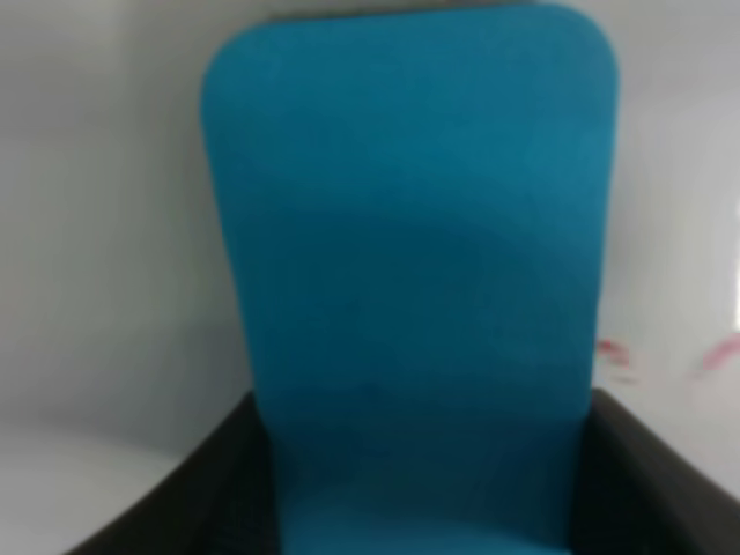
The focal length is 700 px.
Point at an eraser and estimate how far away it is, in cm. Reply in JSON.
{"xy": [411, 279], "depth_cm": 9.4}
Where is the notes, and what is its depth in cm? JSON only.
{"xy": [612, 350], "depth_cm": 11.5}
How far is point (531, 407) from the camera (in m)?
0.10
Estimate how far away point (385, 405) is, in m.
0.10
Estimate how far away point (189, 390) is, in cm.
11.9
